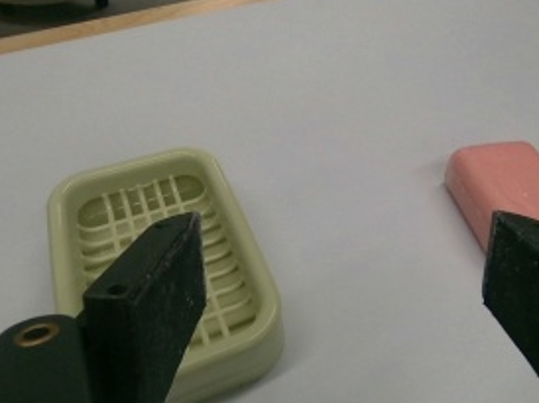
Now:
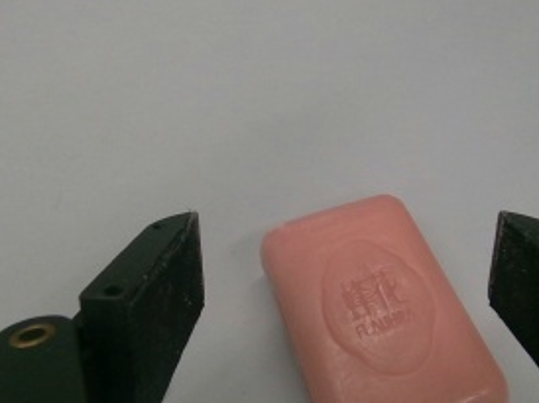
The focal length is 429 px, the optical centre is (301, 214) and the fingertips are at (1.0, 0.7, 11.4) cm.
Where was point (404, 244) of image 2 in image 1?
[536, 166]
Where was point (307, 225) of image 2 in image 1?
[481, 149]
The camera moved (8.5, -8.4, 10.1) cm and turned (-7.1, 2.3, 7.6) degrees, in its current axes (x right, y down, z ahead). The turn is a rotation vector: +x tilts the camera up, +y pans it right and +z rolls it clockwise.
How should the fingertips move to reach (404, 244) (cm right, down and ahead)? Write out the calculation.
Same point in image 1: (536, 166)
Lens distortion: small
Corrected for the turn = (536, 166) rotated by (7.1, -2.3, -7.6) degrees = (508, 83)
Disparity in y = 83 - 244 = -161 px
Pixels from centre = 83 - 214 = -131 px
Depth = (focal length * move down - pixels from centre * move ahead) / disparity = (429 * (-8.4) - (-131) * 10.1) / (-161) = (-3603.6 - (-1323.1)) / (-161) = -2280.5 / (-161) = 14.2 cm
Right of the camera = (x - centre x) * depth / focal length = (404 - 301) * 14.2 / 429 = 3.4 cm
Down from the camera = (y - centre y) * depth / focal length = (244 - 214) * 14.2 / 429 = 1.0 cm
Offset = (right, down, depth) - fingertips = (3.4, 1.0, 14.2) - (1.0, 0.7, 11.4) = (2.4, 0.3, 2.8) cm
If I closed now, would that point be between the fingertips? no
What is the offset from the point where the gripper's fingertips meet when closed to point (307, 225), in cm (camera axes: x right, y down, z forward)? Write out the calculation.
Same point in image 1: (481, 149)
Lens distortion: small
Corrected for the turn = (481, 149) rotated by (7.1, -2.3, -7.6) degrees = (452, 72)
Disparity in y = 72 - 225 = -153 px
Pixels from centre = 72 - 214 = -142 px
Depth = (focal length * move down - pixels from centre * move ahead) / disparity = (429 * (-8.4) - (-142) * 10.1) / (-153) = (-3603.6 - (-1434.2)) / (-153) = -2169.4 / (-153) = 14.2 cm
Right of the camera = (x - centre x) * depth / focal length = (307 - 301) * 14.2 / 429 = 0.2 cm
Down from the camera = (y - centre y) * depth / focal length = (225 - 214) * 14.2 / 429 = 0.4 cm
Offset = (right, down, depth) - fingertips = (0.2, 0.4, 14.2) - (1.0, 0.7, 11.4) = (-0.8, -0.3, 2.8) cm
If I closed now, would that point be between the fingertips? no
